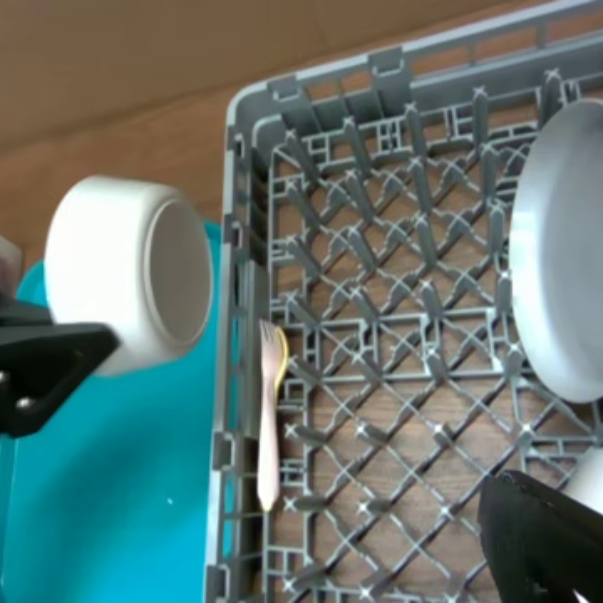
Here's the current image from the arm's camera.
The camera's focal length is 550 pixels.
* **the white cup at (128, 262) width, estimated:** 91 mm
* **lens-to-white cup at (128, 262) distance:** 270 mm
